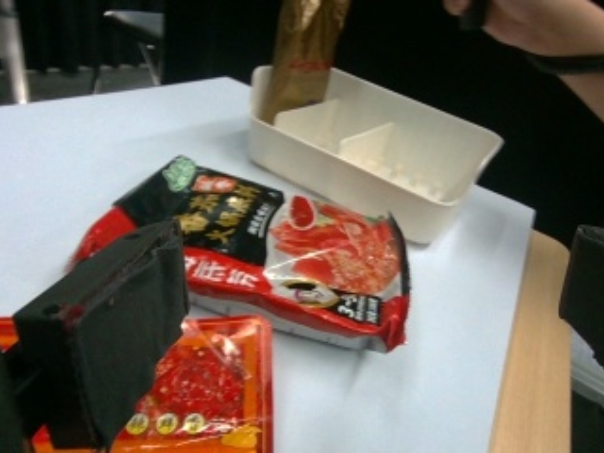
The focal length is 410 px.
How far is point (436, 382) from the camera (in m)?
0.25
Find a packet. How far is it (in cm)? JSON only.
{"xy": [299, 261], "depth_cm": 27.4}
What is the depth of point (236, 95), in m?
0.59
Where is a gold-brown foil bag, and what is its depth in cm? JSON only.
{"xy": [301, 76], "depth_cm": 41.7}
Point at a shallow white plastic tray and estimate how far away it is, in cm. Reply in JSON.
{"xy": [393, 157], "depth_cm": 48.5}
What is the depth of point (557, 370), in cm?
30.5
